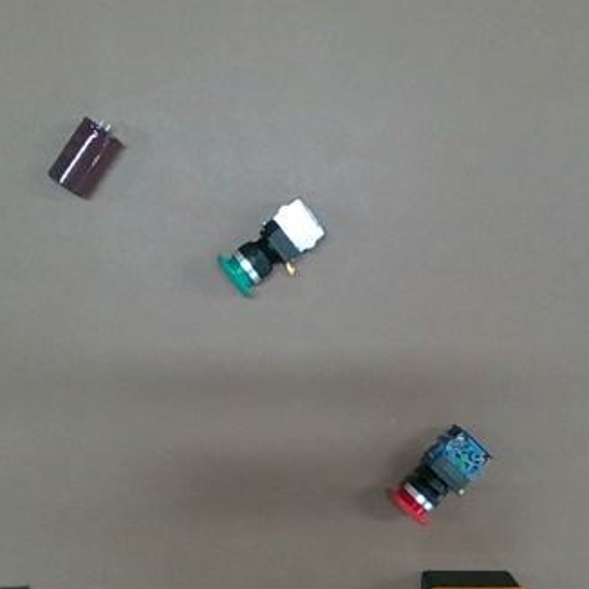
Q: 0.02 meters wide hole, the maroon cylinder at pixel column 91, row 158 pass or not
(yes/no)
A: No
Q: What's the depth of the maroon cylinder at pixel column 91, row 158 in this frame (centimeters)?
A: I'd say 50.4 centimeters.
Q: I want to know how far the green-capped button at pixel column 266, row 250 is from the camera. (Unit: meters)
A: Maybe 0.517 meters.
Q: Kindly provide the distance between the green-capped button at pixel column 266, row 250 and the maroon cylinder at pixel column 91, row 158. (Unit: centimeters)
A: The distance is about 14.3 centimeters.
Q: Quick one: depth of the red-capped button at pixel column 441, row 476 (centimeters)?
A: Close to 54.4 centimeters.
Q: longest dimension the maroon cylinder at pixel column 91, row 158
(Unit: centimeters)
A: About 5.3 centimeters.
